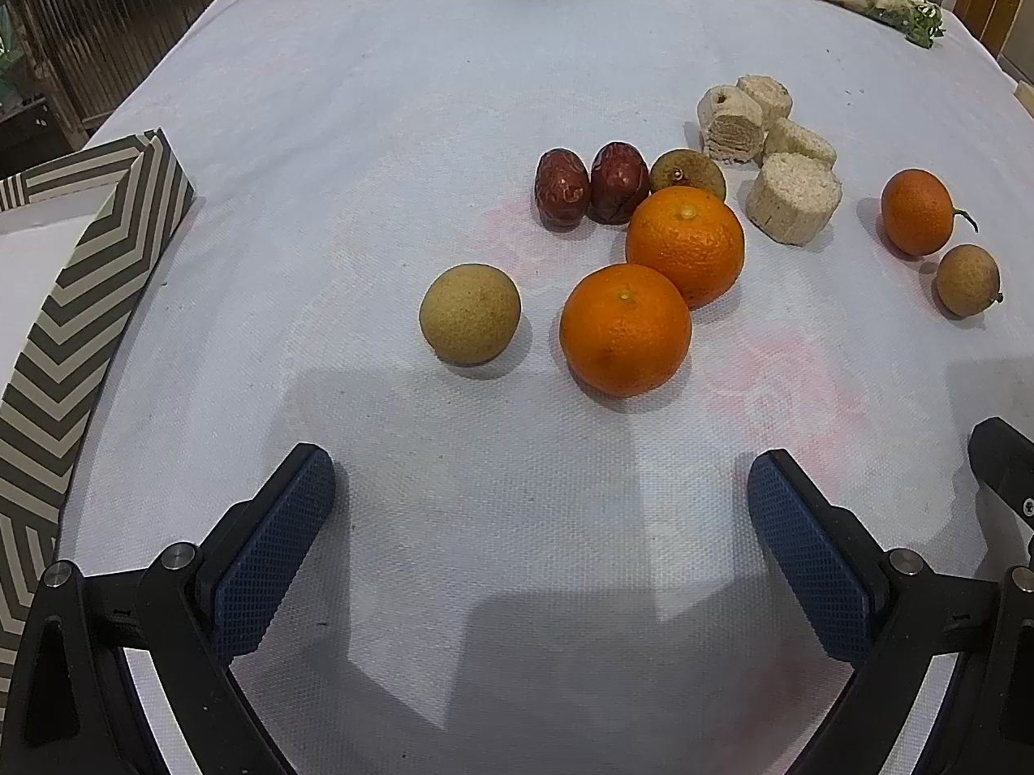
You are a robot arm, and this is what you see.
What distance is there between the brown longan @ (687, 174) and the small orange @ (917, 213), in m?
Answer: 0.089 m
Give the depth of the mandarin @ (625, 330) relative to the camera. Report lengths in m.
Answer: 0.108 m
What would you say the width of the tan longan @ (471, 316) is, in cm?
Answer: 2.6 cm
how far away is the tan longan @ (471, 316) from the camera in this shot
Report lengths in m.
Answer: 0.115 m
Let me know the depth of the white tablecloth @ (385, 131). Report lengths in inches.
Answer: 7.4 in
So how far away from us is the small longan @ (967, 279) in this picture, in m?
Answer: 0.126 m
